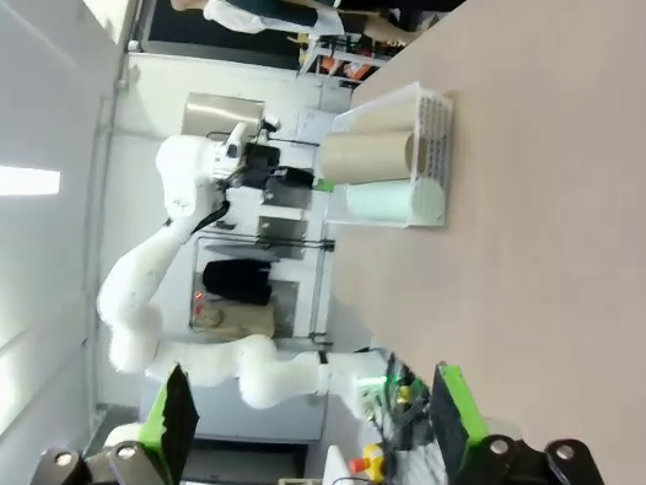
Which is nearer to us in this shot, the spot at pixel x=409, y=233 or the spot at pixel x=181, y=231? The spot at pixel x=409, y=233
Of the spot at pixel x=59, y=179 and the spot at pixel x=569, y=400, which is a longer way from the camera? The spot at pixel x=59, y=179
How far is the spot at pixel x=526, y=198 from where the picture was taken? 17.9 in
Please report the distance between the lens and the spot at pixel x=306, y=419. 170.8 in
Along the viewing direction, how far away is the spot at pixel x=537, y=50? 17.0 in
